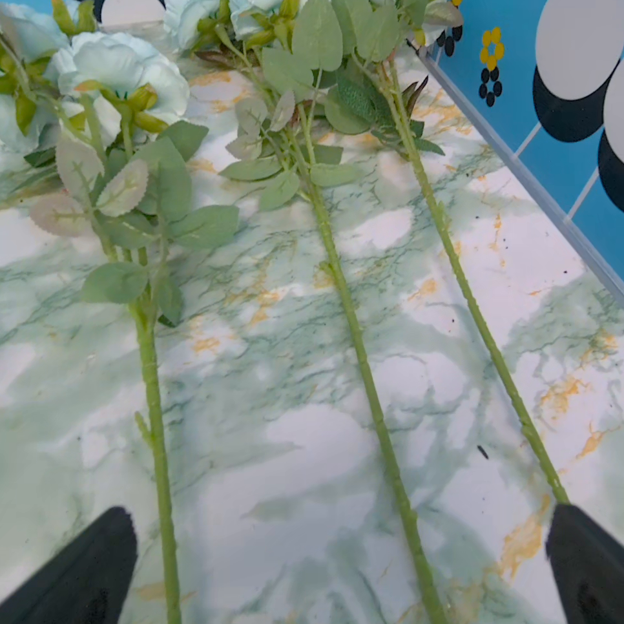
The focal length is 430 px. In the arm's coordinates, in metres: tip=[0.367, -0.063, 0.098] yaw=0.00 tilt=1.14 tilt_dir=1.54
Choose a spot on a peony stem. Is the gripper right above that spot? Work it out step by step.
Peony stem: at (390, 84)
Going straight down, the gripper lands at: (316, 582)
Gap right in the image ≈ 0.045 m
Gap up in the image ≈ 0.288 m
Image right, in the arm's axes = (cos(yaw), sin(yaw)) = (cos(0.00), sin(0.00)) = (1.000, 0.000)
Image up, in the arm's axes = (-sin(yaw), cos(yaw)) = (0.000, 1.000)
Move = gap right × image right + gap up × image up = 0.045 × (1.000, 0.000) + 0.288 × (0.000, 1.000) = (0.045, 0.288) m
Target = tip + move = (0.367, -0.063) + (0.045, 0.288) = (0.412, 0.225) m
Distance to move = √(0.045² + 0.288²) = 0.291 m
Lined up (within 0.02 m)? 0.291 ≥ 0.02, so no
